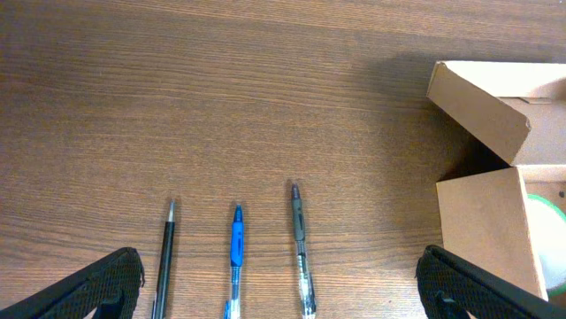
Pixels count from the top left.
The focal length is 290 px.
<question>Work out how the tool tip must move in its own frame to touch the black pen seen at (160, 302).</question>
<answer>11.3 cm left; 16.0 cm down; 10.7 cm forward</answer>
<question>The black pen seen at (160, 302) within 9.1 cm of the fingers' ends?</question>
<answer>no</answer>
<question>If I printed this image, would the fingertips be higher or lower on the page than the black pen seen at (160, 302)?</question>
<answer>higher</answer>
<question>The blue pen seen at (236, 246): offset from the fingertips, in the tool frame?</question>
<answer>4.5 cm left; 12.2 cm down; 13.8 cm forward</answer>
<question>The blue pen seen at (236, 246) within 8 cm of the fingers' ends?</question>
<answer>no</answer>
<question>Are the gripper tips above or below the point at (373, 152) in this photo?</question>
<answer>below</answer>
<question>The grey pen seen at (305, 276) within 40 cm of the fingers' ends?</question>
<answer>yes</answer>
